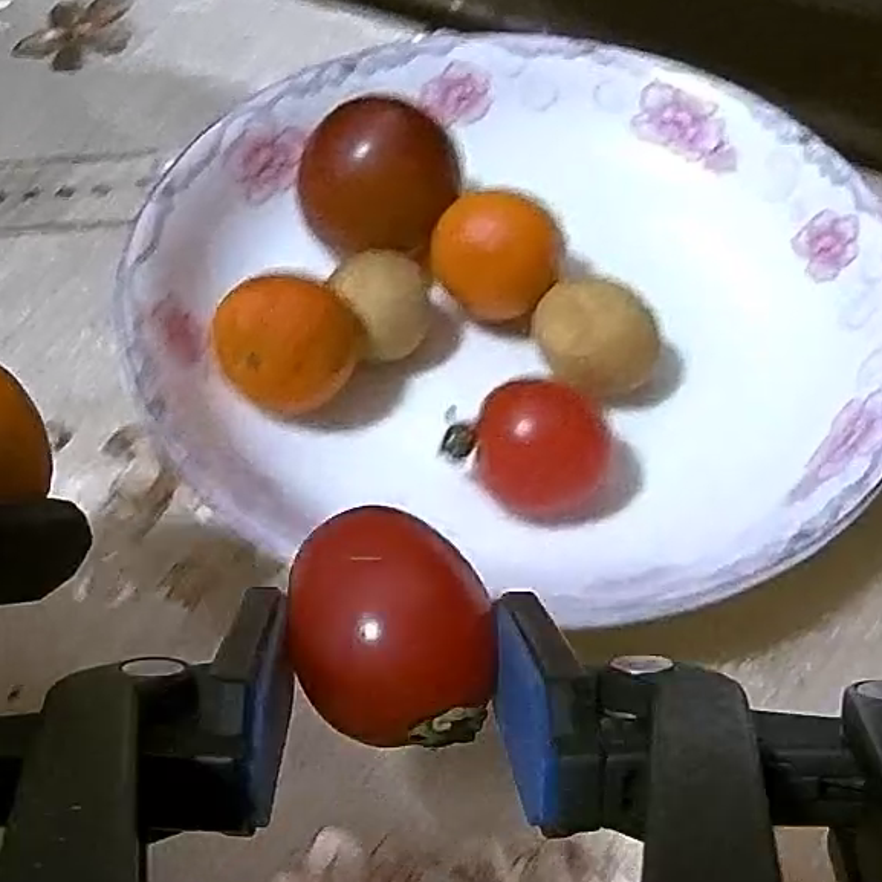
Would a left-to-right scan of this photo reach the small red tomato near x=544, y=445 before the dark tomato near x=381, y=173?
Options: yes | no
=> no
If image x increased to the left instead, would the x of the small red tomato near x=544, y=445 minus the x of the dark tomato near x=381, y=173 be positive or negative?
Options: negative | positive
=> negative
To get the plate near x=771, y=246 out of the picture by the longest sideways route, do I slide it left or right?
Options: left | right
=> left
